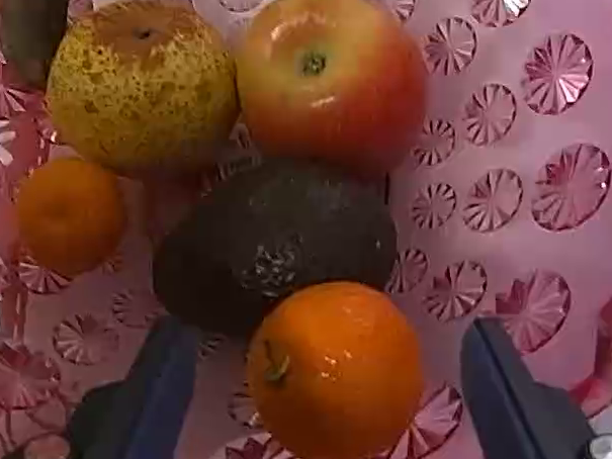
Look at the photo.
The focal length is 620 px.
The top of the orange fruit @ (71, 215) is 0.06 metres above the table.
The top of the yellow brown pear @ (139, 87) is 0.07 metres above the table.
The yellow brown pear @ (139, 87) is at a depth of 0.20 metres.
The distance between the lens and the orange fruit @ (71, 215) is 0.19 metres.
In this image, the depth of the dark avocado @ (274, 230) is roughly 0.17 metres.
